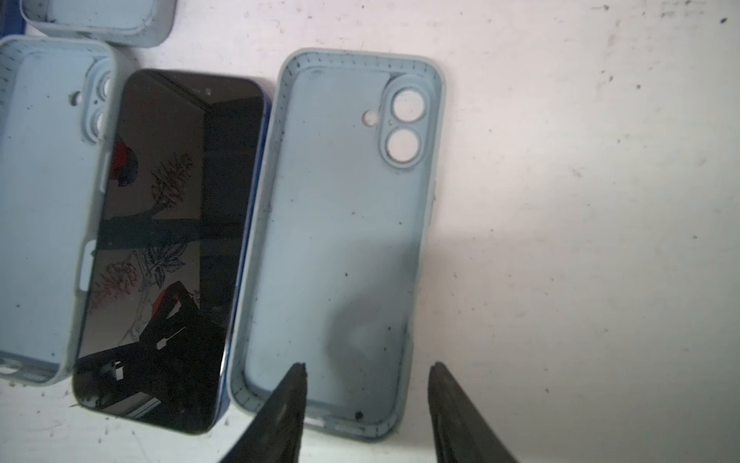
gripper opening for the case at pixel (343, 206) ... 0.075 metres
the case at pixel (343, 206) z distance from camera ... 0.119 metres
